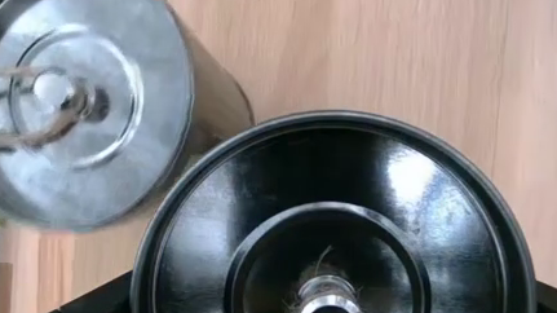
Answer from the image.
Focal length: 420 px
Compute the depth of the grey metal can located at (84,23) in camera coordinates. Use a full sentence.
The grey metal can located at (84,23) lies at roughly 11.5 cm from the camera.
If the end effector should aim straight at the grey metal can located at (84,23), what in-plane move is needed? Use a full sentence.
To line the gripper up with the grey metal can located at (84,23), it should move 6.5 cm left and 6.4 cm up.
